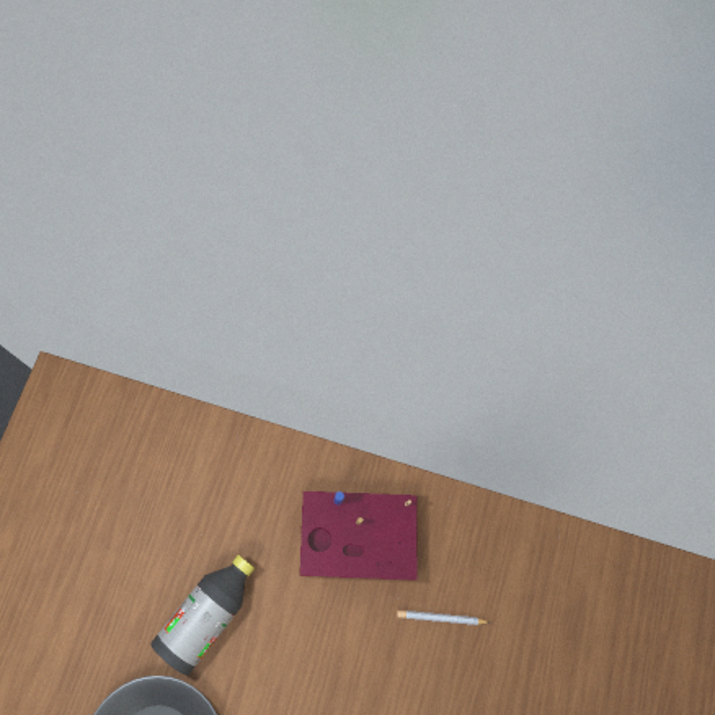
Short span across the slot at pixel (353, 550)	1.6 centimeters
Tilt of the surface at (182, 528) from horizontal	0 degrees
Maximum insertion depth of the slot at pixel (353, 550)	1.2 centimeters
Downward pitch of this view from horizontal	71 degrees
